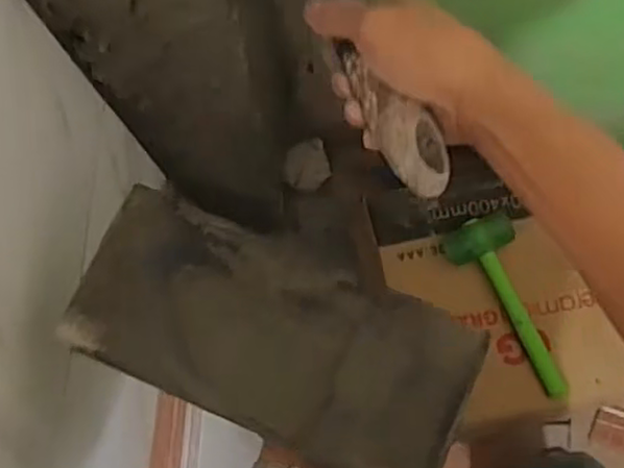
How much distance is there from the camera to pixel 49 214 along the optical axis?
0.594 meters

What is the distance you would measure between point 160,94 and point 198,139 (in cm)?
13.1

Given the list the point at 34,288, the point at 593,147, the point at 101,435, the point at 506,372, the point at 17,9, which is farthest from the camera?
the point at 506,372

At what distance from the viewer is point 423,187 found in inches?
15.86

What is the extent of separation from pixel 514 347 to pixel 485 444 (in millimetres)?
328

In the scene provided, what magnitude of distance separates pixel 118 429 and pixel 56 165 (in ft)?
1.235

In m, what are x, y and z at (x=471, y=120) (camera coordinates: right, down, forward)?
(0.091, -0.065, 0.402)

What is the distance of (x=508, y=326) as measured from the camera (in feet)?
3.829

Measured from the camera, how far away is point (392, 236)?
3.978ft

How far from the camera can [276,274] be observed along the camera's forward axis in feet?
1.774

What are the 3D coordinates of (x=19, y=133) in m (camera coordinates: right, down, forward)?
(-0.214, -0.073, 0.521)

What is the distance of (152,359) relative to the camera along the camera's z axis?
52.4 cm

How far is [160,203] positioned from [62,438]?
0.878 feet

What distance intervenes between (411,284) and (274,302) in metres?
0.689

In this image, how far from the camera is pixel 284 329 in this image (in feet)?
1.748

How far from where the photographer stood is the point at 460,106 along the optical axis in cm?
40.2

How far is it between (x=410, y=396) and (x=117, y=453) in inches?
17.97

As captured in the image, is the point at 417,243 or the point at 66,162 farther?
the point at 417,243

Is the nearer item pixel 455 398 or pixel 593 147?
pixel 593 147

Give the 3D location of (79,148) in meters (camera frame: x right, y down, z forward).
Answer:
(-0.211, -0.078, 0.647)

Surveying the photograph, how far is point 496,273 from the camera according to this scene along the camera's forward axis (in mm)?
1153

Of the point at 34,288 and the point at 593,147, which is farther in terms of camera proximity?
the point at 34,288

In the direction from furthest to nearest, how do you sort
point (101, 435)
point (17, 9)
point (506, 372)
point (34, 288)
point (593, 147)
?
1. point (506, 372)
2. point (101, 435)
3. point (34, 288)
4. point (17, 9)
5. point (593, 147)
